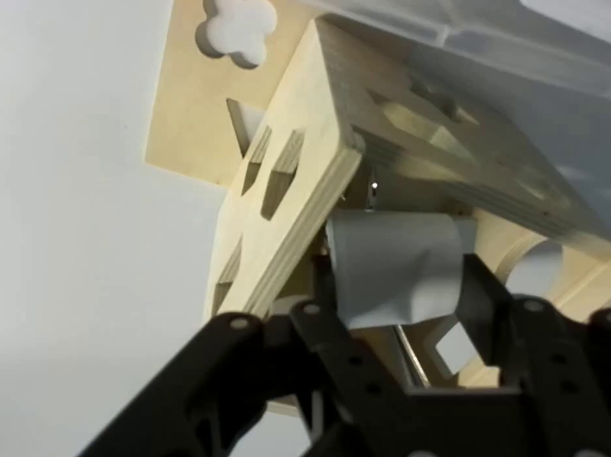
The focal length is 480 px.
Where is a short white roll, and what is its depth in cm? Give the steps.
Location: (395, 269)
Endpoints: (333, 270), (462, 260)
Size in pixels = sqrt((462 - 333)^2 + (270 - 260)^2) = 129 px
True size: about 4.2 cm
Distance from the camera = focal length * true size / size in pixels = 480 * 4.2 / 129 = 15.6 cm
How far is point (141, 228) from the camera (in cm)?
30.5
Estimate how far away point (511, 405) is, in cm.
9.2
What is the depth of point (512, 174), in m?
0.184
